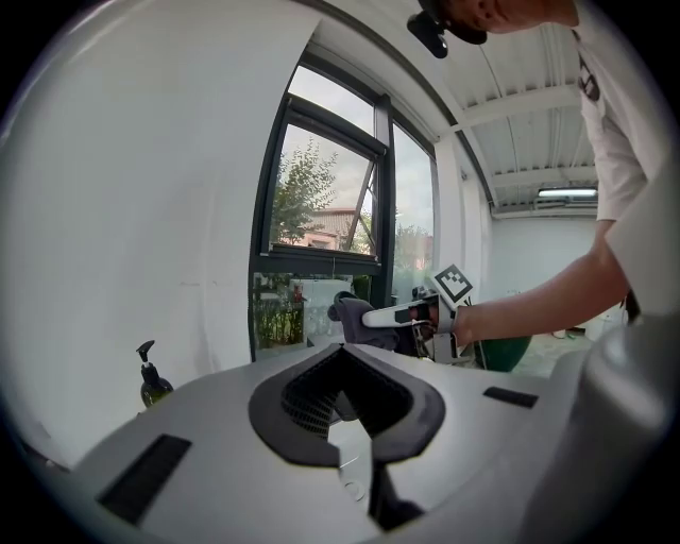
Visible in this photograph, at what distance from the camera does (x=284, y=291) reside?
2.673 feet

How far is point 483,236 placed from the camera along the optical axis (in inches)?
86.76

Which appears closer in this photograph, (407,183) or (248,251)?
(248,251)

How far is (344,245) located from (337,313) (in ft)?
2.193

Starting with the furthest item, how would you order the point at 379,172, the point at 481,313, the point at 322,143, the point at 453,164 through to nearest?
the point at 453,164
the point at 379,172
the point at 322,143
the point at 481,313

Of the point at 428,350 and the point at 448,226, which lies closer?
the point at 428,350

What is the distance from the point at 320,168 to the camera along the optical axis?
796 millimetres

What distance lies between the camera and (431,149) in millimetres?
1505

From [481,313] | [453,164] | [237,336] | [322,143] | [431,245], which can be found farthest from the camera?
[431,245]

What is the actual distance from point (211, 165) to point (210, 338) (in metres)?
0.395

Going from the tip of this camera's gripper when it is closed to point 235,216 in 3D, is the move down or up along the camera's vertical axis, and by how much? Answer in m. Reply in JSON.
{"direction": "up", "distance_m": 0.169}

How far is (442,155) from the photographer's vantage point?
1336mm

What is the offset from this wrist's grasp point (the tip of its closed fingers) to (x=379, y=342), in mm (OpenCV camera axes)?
(54, 68, 132)

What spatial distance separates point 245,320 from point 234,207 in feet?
0.858

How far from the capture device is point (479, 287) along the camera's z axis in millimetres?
1839

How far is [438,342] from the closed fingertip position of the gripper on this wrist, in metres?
0.177

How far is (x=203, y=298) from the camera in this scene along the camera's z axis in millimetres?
281

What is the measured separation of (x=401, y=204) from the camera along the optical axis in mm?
1296

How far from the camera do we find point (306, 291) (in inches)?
34.64

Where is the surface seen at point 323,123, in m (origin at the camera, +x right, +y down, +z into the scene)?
(-0.099, -0.802, 0.710)

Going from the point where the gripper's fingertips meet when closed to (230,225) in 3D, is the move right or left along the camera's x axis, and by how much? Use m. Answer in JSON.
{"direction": "left", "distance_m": 0.254}

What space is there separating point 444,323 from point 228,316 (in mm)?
420

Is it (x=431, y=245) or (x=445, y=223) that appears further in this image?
(x=431, y=245)

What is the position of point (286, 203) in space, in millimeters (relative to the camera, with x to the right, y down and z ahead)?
(-258, -303, 703)

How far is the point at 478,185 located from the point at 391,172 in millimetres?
2230

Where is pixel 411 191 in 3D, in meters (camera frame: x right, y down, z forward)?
(0.682, -0.739, 1.399)

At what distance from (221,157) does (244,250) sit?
9.10 inches
